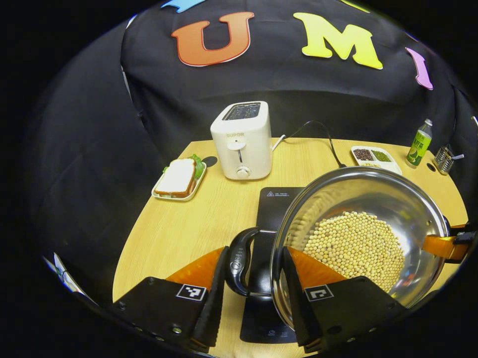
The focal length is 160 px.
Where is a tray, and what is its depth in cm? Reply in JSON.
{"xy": [389, 165], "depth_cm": 36.2}
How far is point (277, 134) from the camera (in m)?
0.572
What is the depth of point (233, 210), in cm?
31.6
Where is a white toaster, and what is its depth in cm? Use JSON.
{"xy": [240, 127], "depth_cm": 28.0}
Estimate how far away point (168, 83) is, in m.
0.402
